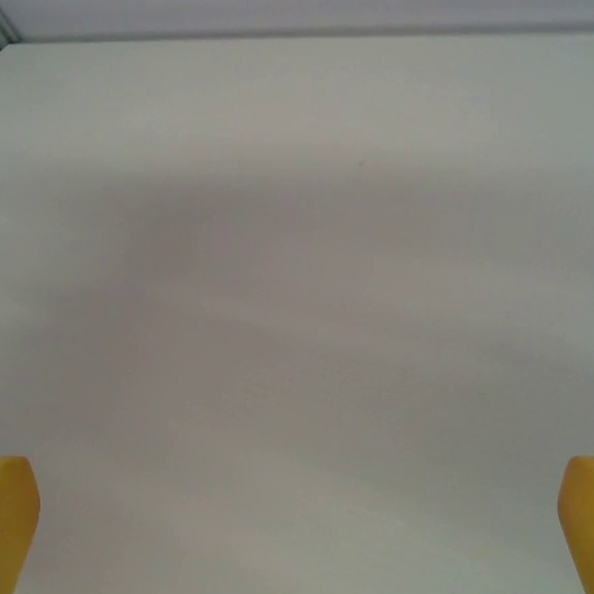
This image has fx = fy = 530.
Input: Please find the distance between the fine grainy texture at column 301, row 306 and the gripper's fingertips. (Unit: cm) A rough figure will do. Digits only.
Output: 25
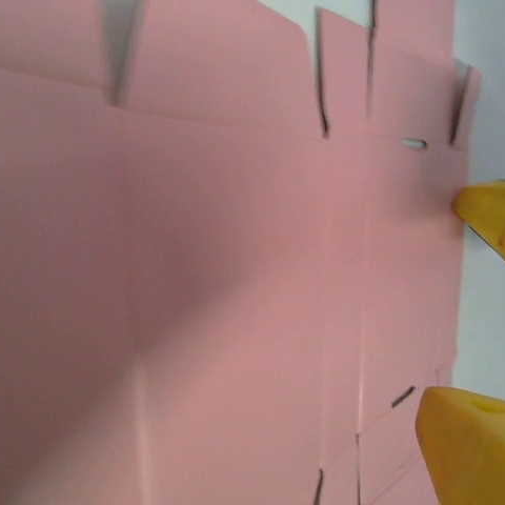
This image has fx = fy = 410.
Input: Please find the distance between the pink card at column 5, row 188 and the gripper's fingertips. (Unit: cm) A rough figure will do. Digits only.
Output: 7
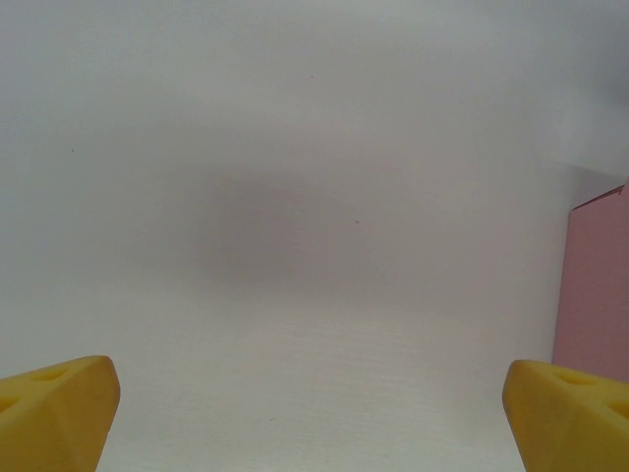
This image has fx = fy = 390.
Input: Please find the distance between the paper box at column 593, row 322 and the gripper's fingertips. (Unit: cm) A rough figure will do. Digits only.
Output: 18
